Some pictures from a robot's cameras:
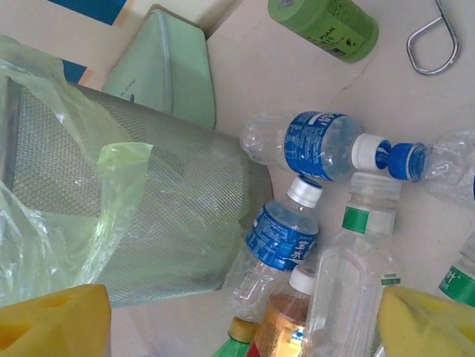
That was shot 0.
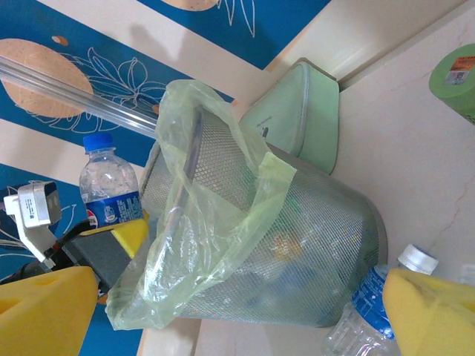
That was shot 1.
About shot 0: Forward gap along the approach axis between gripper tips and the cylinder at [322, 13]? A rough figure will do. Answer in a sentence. Along the tool axis, the cylinder at [322, 13] sits beyond the tool tip by 26 cm.
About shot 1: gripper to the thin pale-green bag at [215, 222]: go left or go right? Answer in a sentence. The thin pale-green bag at [215, 222] lies to the gripper's left.
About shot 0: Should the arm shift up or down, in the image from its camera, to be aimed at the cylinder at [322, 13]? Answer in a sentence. Pointing the TCP at the cylinder at [322, 13] means moving it in the image up.
